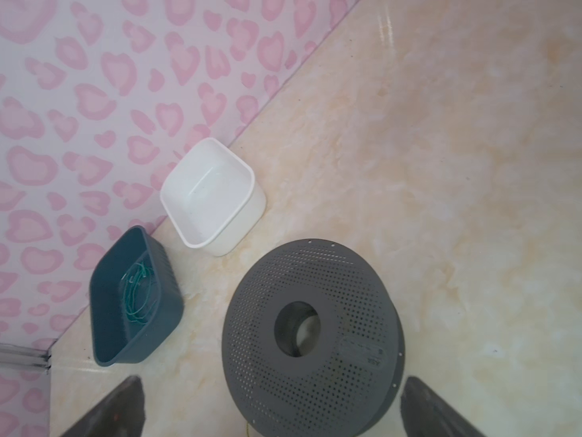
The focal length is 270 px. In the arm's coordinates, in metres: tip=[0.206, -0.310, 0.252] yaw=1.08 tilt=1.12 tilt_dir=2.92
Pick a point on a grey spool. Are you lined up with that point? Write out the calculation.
Grey spool: at (310, 397)
Spot straight below the gripper: (369, 412)
Gap right in the image ≈ -0.052 m
Gap up in the image ≈ 0.012 m
Image right, in the arm's axes = (cos(yaw), sin(yaw)) = (cos(1.08), sin(1.08)) = (0.471, 0.882)
Image up, in the arm's axes = (-sin(yaw), cos(yaw)) = (-0.882, 0.471)
Move = gap right × image right + gap up × image up = -0.052 × (0.471, 0.882) + 0.012 × (-0.882, 0.471) = (-0.035, -0.040) m
New position = tip + move = (0.206, -0.310) + (-0.035, -0.040) = (0.171, -0.350) m
Distance to move = √((-0.035)² + (-0.040)²) = 0.053 m
Lined up (within 0.02 m)? 0.053 ≥ 0.02, so no
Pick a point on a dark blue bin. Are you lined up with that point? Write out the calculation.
Dark blue bin: at (134, 339)
Spot straight below the gripper: (369, 412)
Gap right in the image ≈ -0.334 m
Gap up in the image ≈ 0.099 m
Image right, in the arm's axes = (cos(yaw), sin(yaw)) = (cos(1.08), sin(1.08)) = (0.471, 0.882)
Image up, in the arm's axes = (-sin(yaw), cos(yaw)) = (-0.882, 0.471)
Move = gap right × image right + gap up × image up = -0.334 × (0.471, 0.882) + 0.099 × (-0.882, 0.471) = (-0.245, -0.248) m
New position = tip + move = (0.206, -0.310) + (-0.245, -0.248) = (-0.039, -0.558) m
Distance to move = √((-0.245)² + (-0.248)²) = 0.349 m
Lined up (within 0.02 m)? 0.349 ≥ 0.02, so no
